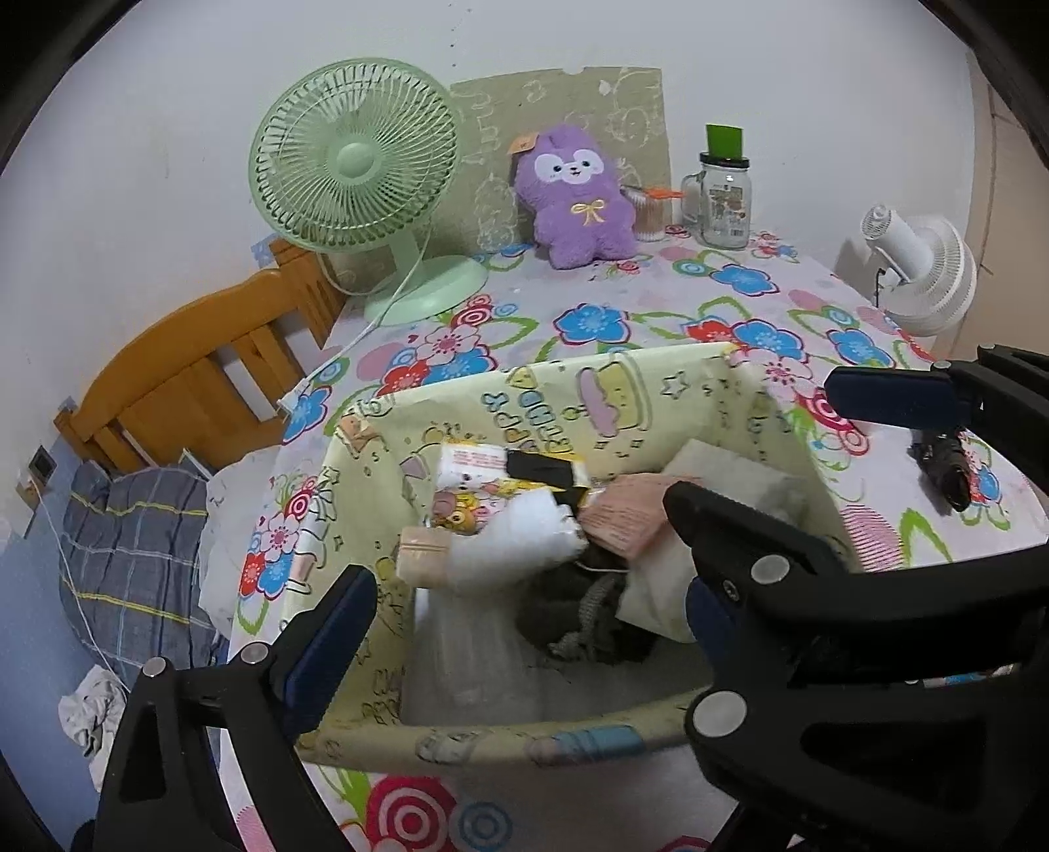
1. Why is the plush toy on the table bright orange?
It isn't; the plush toy is purple.
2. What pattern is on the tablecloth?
Colourful flowers and circles
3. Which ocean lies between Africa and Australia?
The Indian Ocean
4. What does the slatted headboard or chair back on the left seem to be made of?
It seems to be made of wood.
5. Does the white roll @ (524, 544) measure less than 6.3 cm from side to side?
yep
